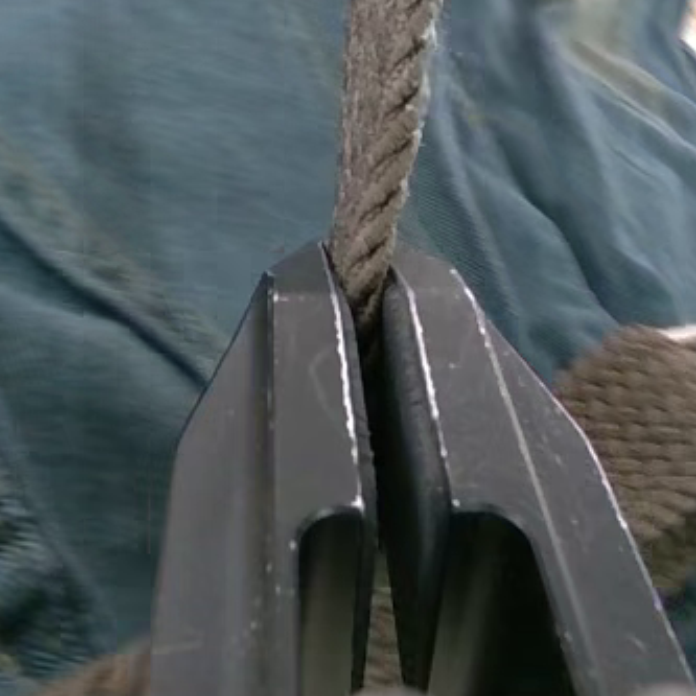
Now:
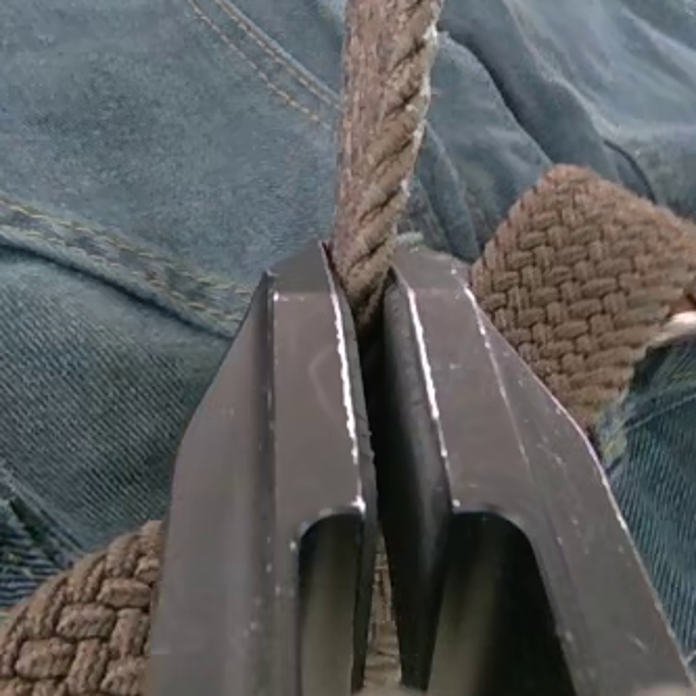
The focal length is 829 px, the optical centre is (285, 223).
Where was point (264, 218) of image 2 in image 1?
hidden
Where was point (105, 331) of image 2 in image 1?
[170, 410]
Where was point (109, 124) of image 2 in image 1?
[215, 200]
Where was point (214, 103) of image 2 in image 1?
[313, 204]
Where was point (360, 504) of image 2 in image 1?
on the gripper
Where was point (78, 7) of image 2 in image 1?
[211, 76]
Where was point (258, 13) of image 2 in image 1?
hidden
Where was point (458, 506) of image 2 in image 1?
on the gripper
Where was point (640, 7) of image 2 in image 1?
out of view
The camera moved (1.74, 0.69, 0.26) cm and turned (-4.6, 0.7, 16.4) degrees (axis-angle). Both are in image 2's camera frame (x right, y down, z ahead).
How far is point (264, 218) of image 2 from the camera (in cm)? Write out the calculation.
In image 1: hidden, so can't triangulate
Depth ≈ 17.7 cm
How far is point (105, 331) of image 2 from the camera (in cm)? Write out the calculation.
In image 1: (170, 410)
Lens distortion: small
Corrected for the turn = (170, 410) rotated by (4.6, -0.7, -16.4) degrees = (209, 368)
Shift in x = 209 − 105 = 104 px
Pixels from centre = 209 − 285 = -76 px
Depth = (focal length × move right − pixels from centre × move ahead) / shift = (829 × 1.74 − (-76) × 0.26) / 104 = (1442.46 − (-19.76)) / 104 = 1462.22 / 104 = 14.1 cm
